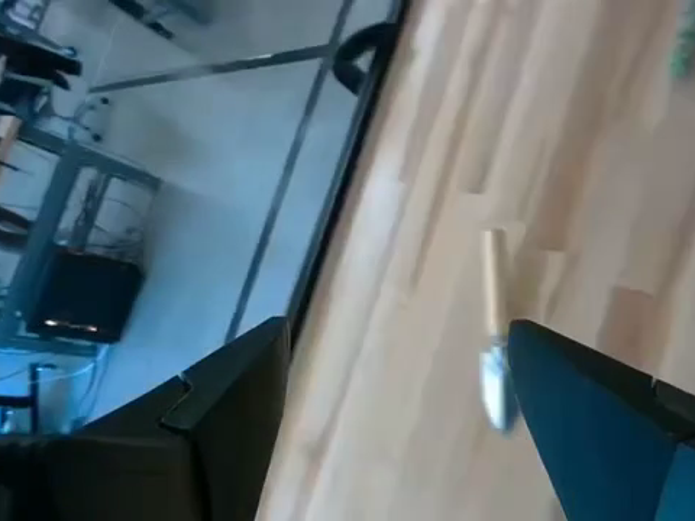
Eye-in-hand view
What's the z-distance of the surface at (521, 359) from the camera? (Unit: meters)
Close to 0.097 meters.
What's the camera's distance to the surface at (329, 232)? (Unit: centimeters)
The surface at (329, 232) sits about 59.3 centimeters away.
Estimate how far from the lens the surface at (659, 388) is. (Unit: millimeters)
Its depth is about 70 millimeters.
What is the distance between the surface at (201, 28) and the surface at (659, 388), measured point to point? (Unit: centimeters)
Just about 422.2 centimeters.
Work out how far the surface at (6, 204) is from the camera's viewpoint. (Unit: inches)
Close to 94.7 inches.
